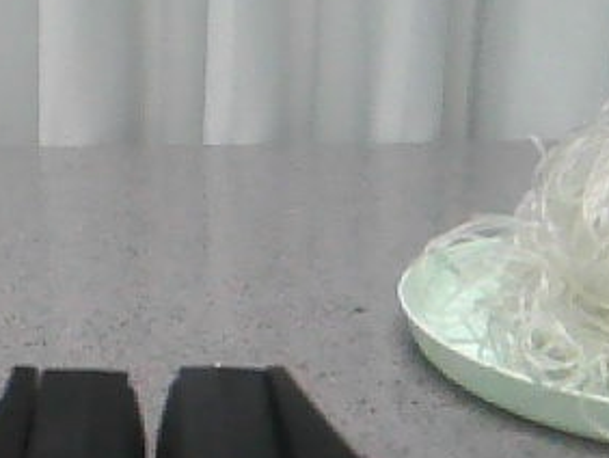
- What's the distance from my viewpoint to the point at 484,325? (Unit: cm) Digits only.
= 44.2
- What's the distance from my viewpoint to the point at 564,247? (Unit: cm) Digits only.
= 40.9
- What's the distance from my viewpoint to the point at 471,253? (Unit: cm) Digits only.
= 50.8
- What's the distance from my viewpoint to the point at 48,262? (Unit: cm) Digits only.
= 53.6
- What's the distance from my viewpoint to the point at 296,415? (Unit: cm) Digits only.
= 10.5
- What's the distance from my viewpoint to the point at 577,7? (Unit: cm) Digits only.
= 81.7
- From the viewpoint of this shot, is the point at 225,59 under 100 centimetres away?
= yes
